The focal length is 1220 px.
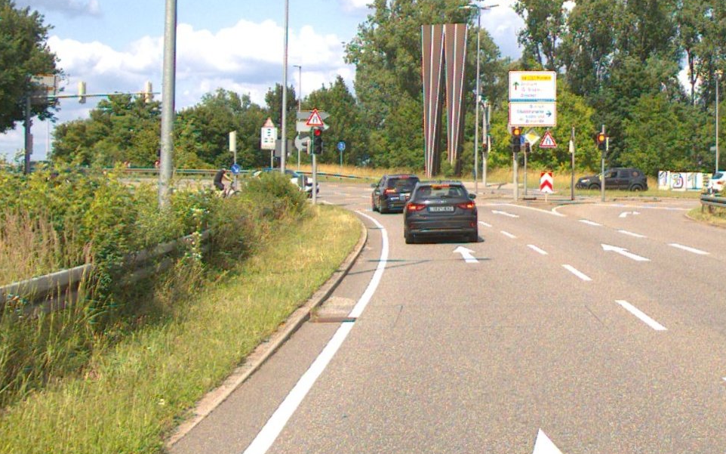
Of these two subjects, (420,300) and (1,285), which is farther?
(420,300)

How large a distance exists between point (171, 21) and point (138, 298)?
4238 millimetres

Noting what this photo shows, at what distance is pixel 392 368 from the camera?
10.0 metres

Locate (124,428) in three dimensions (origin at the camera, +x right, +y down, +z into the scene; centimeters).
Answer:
(-132, 107, 707)

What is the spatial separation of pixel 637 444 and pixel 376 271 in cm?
1329

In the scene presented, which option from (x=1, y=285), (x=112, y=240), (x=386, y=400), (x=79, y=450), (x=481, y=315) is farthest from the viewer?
(x=481, y=315)

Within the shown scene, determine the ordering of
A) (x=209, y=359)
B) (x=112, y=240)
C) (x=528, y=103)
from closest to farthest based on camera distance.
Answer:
(x=209, y=359), (x=112, y=240), (x=528, y=103)

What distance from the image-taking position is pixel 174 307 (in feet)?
42.1

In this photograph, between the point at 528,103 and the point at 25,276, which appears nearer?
the point at 25,276

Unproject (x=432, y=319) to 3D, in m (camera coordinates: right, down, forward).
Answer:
(0.77, 0.97, 13.36)

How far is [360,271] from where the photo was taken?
20.2m

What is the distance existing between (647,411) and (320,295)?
782 cm

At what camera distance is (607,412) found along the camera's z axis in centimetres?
808

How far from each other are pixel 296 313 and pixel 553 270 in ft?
24.9

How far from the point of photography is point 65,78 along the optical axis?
7768 cm

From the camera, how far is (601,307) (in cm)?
1438

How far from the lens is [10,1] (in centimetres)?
7495

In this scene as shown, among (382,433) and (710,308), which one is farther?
(710,308)

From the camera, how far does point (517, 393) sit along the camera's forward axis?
28.5ft

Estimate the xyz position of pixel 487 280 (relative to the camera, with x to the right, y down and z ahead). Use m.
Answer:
(1.87, 0.77, 18.21)

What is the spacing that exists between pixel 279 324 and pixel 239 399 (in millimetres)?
3522

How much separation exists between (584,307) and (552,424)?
7.05 m

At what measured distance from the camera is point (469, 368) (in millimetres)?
9903
